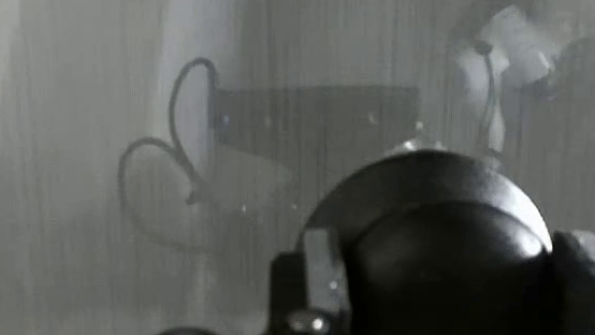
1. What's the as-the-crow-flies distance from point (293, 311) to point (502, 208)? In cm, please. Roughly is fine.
5 cm
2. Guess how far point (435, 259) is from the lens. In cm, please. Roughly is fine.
15 cm
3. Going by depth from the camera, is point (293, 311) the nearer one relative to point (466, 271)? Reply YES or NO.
YES
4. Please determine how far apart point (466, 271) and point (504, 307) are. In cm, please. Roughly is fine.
1 cm
